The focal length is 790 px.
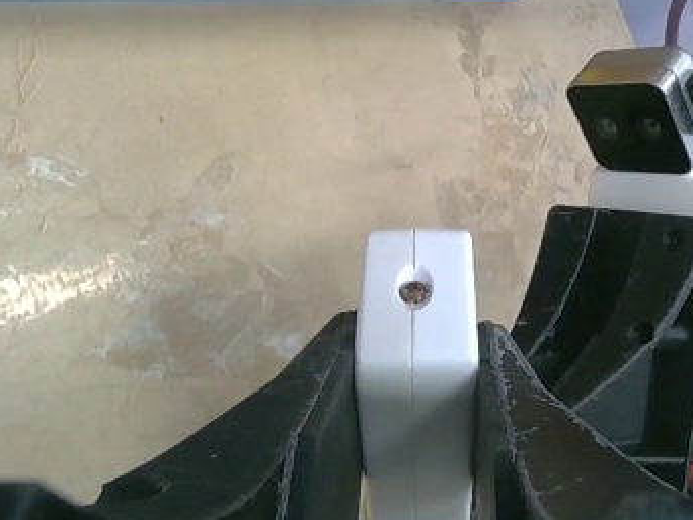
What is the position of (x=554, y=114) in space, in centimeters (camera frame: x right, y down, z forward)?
(16.8, -11.8, 61.8)

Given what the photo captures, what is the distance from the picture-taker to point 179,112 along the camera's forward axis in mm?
386

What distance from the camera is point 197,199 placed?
1.247ft

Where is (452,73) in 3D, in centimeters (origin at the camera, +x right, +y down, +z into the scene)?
(7.4, -12.9, 53.8)

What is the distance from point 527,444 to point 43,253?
279 mm

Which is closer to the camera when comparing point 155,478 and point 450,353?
point 155,478

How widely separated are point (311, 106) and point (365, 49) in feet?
0.224

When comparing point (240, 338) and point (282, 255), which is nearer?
point (240, 338)

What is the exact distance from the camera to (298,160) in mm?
427

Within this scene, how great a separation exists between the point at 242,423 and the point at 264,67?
1.156ft

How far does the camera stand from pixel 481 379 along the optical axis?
11.3cm

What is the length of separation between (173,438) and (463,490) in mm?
228

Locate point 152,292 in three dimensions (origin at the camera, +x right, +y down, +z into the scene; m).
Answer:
(-0.081, 0.013, 0.355)

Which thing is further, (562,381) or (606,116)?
(606,116)

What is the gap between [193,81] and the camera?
39.5cm

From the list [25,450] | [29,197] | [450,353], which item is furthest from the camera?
[29,197]

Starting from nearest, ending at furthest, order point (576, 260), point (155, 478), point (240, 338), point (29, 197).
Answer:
point (155, 478) < point (576, 260) < point (29, 197) < point (240, 338)

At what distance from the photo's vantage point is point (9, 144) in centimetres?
33.0

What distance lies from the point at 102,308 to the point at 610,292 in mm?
203

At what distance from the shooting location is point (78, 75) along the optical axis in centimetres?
35.6

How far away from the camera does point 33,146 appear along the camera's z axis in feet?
1.102

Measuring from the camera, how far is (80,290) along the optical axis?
0.334 metres

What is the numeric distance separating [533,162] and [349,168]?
190 mm
